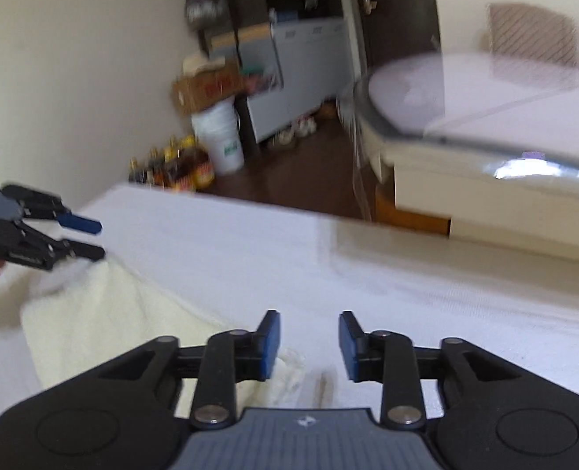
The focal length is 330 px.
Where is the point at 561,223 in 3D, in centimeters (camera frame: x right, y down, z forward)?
(19.3, -1.0, 17.3)

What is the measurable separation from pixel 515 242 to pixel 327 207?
136.2 centimetres

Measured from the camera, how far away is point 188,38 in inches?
73.17

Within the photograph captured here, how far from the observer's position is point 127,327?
24.4cm

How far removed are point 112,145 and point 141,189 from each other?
1.473 metres

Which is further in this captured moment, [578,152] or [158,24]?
[158,24]

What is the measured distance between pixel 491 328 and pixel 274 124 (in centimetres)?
228.0

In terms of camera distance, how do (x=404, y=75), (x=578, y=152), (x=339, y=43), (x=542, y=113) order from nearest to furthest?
1. (x=578, y=152)
2. (x=542, y=113)
3. (x=404, y=75)
4. (x=339, y=43)

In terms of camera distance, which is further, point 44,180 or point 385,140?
point 44,180

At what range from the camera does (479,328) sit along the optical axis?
6.91 inches

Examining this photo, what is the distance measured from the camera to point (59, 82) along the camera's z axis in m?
1.286

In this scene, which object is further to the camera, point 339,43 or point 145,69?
point 339,43

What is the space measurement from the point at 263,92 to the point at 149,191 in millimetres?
1852

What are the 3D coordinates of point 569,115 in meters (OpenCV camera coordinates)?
(0.276, -0.123, 0.220)

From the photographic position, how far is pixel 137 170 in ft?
5.725

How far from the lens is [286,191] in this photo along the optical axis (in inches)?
69.87

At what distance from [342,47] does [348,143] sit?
1.255 meters

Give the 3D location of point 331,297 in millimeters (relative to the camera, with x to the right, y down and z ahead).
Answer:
(30, 45, 231)

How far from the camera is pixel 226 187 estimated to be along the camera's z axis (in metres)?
1.935

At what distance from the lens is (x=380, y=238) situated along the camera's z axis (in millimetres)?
273

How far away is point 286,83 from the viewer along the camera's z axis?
2.257 meters

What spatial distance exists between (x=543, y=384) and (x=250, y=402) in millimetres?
157

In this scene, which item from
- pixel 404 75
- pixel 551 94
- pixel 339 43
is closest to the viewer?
pixel 551 94
